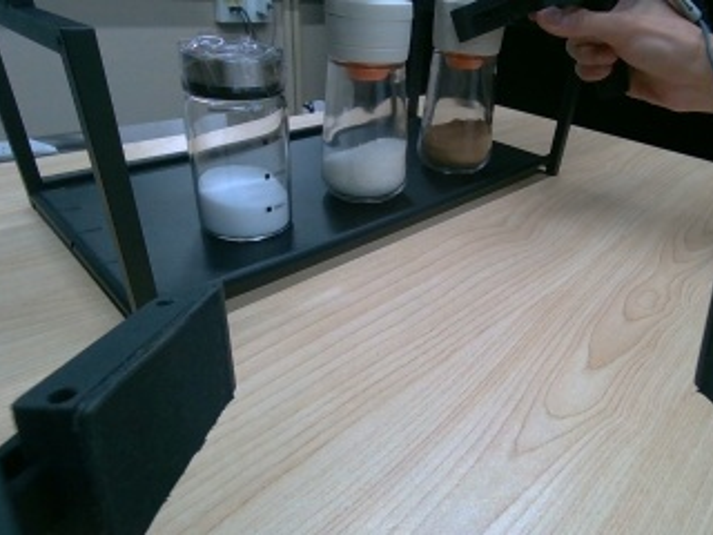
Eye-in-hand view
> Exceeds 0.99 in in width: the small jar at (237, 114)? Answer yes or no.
Yes.
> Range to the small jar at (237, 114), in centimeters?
It's roughly 28.2 cm from the lens.
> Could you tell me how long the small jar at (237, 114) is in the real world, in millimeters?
I'd guess 120 mm.
